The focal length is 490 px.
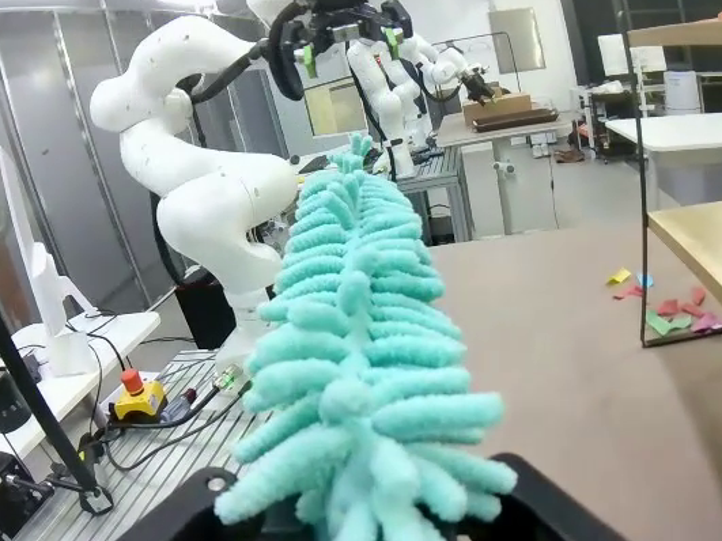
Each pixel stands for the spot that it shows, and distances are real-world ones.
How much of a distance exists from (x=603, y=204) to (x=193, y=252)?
11.303 feet

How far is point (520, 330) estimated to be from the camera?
0.61 metres

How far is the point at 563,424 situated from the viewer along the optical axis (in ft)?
1.42

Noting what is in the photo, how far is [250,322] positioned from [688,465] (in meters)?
0.69

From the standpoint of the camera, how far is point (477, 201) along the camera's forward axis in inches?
141.33

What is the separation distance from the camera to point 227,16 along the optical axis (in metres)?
4.52

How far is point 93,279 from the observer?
3342 millimetres

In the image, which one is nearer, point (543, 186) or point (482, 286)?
point (482, 286)

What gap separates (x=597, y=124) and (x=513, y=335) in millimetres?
5090

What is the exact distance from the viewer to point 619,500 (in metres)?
0.33

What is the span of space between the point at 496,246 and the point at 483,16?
511.5 centimetres

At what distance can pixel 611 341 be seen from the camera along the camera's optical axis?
527 mm

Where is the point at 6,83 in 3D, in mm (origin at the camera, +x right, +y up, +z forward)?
(-2362, 1273, 2494)

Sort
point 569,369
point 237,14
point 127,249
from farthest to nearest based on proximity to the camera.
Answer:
point 237,14
point 127,249
point 569,369

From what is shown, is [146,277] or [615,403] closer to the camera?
[615,403]

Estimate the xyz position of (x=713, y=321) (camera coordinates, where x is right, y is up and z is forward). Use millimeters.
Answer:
(432, -60, 488)

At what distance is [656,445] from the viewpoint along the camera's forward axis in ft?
1.20

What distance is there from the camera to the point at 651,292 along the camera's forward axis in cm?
59.2

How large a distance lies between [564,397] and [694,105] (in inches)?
211.10

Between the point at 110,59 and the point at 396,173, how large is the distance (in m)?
2.95

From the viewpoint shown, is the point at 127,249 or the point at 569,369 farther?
the point at 127,249

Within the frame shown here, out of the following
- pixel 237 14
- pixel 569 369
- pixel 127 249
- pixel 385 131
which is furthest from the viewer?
pixel 237 14

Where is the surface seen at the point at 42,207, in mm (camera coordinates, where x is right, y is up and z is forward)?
(-2202, 448, 2879)
